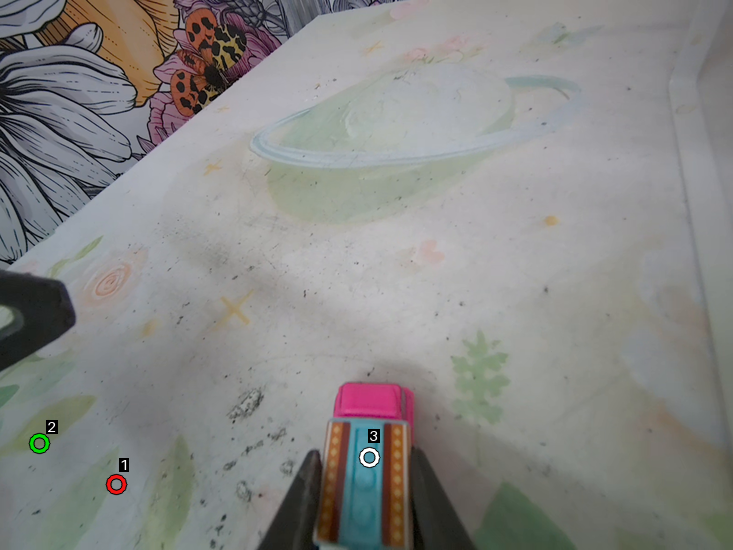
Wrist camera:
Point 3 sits 83 millimetres from the camera.
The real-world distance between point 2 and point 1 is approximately 73 millimetres.
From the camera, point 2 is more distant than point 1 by 29 millimetres.
